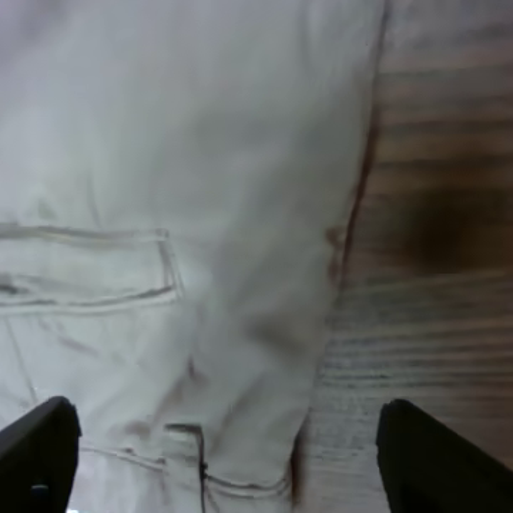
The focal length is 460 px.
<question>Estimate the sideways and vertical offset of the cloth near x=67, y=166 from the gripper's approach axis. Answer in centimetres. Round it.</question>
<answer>It's 5 centimetres left and 4 centimetres up.</answer>
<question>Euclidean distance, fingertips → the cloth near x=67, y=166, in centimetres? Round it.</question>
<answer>Around 9 centimetres to the cloth near x=67, y=166.</answer>
